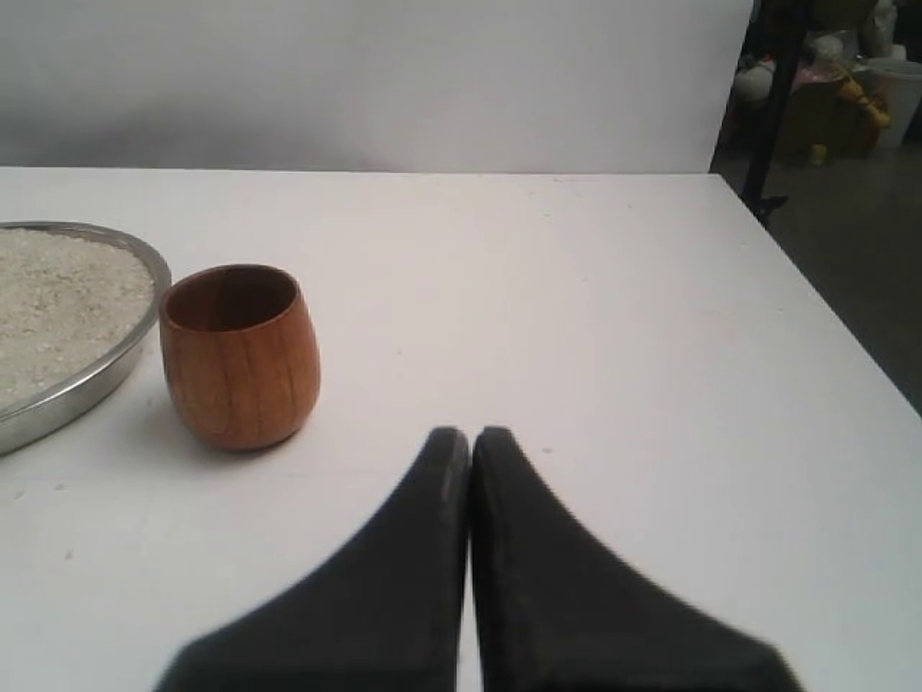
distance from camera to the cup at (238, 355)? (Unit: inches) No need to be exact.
approx. 13 in
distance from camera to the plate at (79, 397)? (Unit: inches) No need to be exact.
approx. 14 in
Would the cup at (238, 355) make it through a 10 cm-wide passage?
yes
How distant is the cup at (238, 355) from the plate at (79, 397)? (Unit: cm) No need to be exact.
approx. 10 cm
